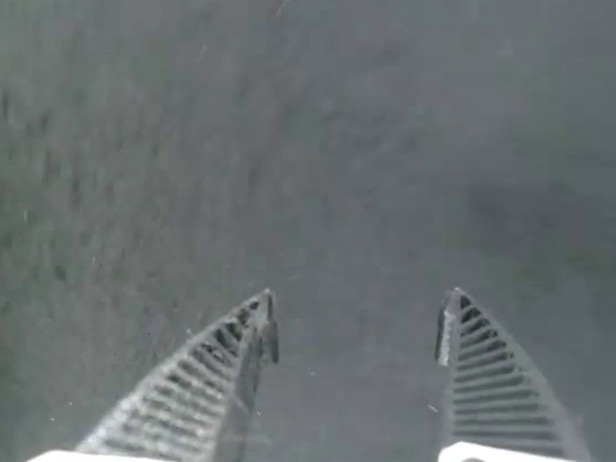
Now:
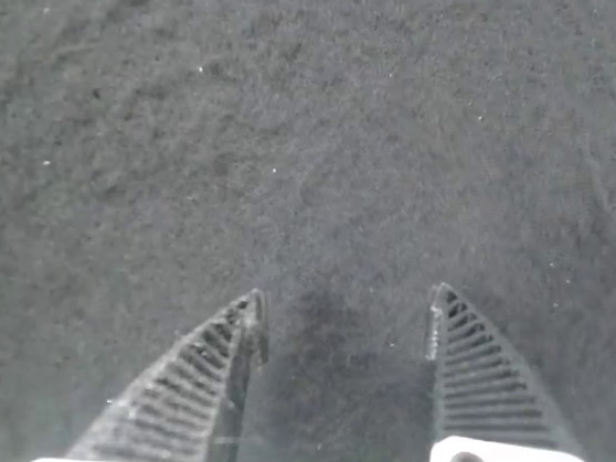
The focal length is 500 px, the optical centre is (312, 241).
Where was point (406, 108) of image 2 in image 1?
[143, 184]
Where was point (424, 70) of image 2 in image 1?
[145, 154]
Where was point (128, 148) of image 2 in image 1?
out of view
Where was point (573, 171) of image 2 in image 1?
[264, 182]
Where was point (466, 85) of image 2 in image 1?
[176, 153]
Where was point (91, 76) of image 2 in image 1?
out of view
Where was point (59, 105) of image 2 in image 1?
out of view
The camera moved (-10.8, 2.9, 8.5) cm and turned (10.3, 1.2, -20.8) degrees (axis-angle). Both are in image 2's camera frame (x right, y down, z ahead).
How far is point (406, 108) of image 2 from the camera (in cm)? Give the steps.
Match in image 1: (143, 184)
Lens distortion: small
With the camera's turn undone = (143, 184) rotated by (-10.3, -1.2, 20.8) degrees = (149, 214)
Shift in x = 149 - 406 = -257 px
Pixels from centre = 149 - 312 = -163 px
Depth = (focal length × move right - pixels from centre × move ahead) / shift = (500 × (-10.8) - (-163) × 8.5) / (-257) = (-5400 - (-1385.5)) / (-257) = -4014.5 / (-257) = 15.6 cm
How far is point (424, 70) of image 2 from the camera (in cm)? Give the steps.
Match in image 1: (145, 154)
Lens distortion: small
With the camera's turn undone = (145, 154) rotated by (-10.3, -1.2, 20.8) degrees = (163, 188)
Shift in x = 163 - 424 = -261 px
Pixels from centre = 163 - 312 = -149 px
Depth = (focal length × move right - pixels from centre × move ahead) / shift = (500 × (-10.8) - (-149) × 8.5) / (-261) = (-5400 - (-1266.5)) / (-261) = -4133.5 / (-261) = 15.8 cm
